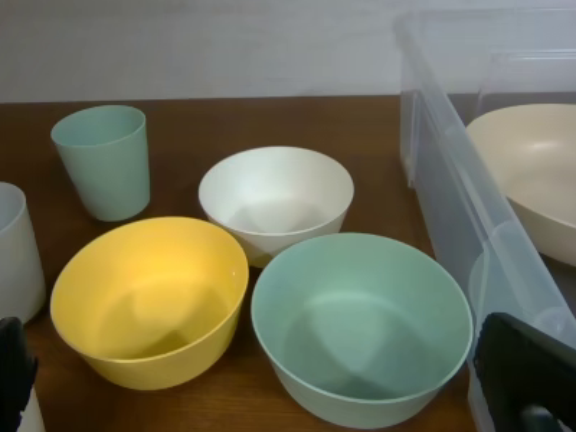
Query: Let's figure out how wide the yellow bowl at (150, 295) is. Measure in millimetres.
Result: 106 mm
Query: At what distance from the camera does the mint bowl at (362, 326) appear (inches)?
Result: 11.9 in
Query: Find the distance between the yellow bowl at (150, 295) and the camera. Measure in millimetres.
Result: 311 mm
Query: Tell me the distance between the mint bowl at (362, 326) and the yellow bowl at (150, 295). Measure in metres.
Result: 0.140 m
